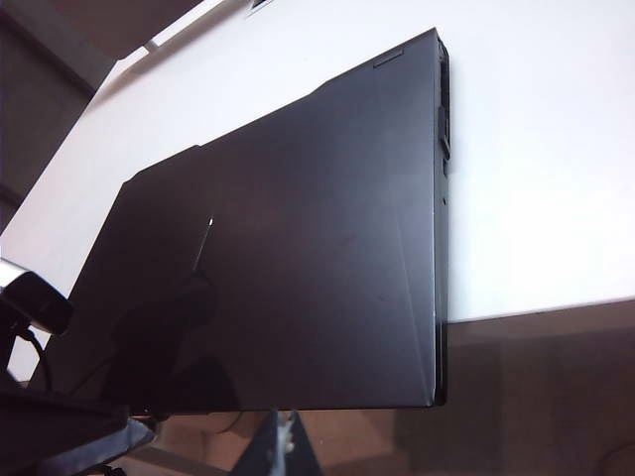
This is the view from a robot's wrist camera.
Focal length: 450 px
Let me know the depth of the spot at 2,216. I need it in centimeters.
Roughly 244.2 cm.
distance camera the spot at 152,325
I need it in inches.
Roughly 12.6 in.
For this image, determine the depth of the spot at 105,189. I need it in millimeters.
Roughly 615 mm.
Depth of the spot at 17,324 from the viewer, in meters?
Roughly 0.285 m.
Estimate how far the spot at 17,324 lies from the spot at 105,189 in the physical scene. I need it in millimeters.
Roughly 366 mm.
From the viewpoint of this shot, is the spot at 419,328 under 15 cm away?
Nope.
